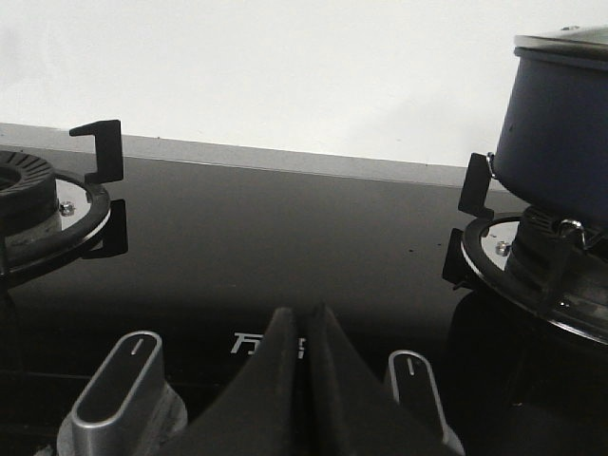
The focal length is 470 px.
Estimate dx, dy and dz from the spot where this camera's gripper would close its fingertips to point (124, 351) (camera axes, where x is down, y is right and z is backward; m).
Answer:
(0.016, -0.062, -0.048)

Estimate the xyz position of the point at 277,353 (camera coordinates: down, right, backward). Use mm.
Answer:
(28, -5, -90)

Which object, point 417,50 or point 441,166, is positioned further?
point 441,166

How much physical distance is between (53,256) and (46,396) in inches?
4.82

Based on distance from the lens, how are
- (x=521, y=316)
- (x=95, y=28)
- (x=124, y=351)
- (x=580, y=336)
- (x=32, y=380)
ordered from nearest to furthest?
(x=124, y=351), (x=32, y=380), (x=580, y=336), (x=521, y=316), (x=95, y=28)

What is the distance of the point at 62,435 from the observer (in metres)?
0.15

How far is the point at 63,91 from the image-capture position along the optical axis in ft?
1.79

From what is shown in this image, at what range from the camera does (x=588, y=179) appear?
0.25m

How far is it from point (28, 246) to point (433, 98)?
43.8cm

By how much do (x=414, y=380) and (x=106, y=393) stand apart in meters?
0.10

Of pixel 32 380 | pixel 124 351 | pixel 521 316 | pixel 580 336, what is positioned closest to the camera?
pixel 124 351

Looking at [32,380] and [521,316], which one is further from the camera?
[521,316]

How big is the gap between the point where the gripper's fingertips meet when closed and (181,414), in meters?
0.08

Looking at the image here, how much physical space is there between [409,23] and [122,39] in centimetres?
31.7

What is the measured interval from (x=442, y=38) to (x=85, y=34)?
0.39m

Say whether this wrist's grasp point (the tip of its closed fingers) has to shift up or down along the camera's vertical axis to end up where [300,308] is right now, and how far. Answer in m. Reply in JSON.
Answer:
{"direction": "down", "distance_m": 0.026}

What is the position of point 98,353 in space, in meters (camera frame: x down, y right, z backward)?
(0.069, -0.099, -0.226)

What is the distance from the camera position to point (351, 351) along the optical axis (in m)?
0.09

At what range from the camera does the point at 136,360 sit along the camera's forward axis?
16.1cm

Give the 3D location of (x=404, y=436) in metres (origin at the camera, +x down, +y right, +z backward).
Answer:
(0.032, 0.014, -0.066)

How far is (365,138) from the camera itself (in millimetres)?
567

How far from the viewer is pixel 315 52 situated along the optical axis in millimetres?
528

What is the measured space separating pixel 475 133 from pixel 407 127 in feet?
0.27

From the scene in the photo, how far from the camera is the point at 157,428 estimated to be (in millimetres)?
162

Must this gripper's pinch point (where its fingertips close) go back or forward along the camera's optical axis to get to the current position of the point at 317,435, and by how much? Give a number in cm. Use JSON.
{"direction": "back", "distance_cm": 2.9}

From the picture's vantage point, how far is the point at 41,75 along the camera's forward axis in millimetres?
537
